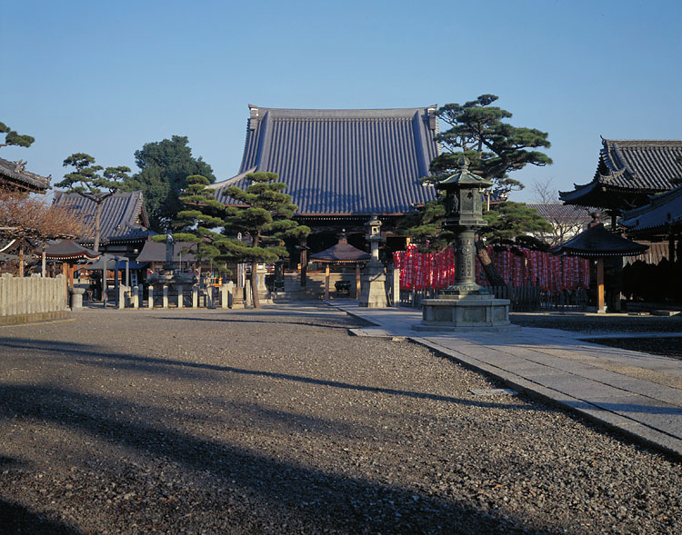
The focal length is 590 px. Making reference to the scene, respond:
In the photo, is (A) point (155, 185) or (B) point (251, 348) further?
(A) point (155, 185)

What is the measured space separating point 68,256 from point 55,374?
66.1 feet

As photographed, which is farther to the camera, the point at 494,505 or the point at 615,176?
the point at 615,176

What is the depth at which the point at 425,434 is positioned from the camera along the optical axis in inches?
156

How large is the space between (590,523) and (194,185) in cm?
2224

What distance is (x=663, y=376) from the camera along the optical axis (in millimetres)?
5891

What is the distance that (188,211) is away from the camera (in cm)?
2214

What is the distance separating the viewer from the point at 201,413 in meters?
4.52

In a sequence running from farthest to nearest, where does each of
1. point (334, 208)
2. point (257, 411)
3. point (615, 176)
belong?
1. point (334, 208)
2. point (615, 176)
3. point (257, 411)

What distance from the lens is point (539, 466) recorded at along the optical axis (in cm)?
331

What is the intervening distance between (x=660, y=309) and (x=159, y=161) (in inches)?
1900

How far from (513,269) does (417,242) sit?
292 inches

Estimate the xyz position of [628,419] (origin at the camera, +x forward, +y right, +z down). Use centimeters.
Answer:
(416, 203, 107)

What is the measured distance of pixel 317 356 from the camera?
798cm

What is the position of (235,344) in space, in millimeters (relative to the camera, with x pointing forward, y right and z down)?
(9422, -1676, 1233)

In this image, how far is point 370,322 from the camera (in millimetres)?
13734

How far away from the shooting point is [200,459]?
3340 mm

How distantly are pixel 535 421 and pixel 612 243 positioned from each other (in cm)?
1447

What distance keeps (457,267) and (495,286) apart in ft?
22.1

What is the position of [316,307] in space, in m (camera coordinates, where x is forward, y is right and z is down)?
(22.19, -0.91, 1.50)

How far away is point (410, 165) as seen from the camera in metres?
33.4

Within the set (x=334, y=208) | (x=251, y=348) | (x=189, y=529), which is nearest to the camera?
(x=189, y=529)

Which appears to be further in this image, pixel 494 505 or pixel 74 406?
pixel 74 406
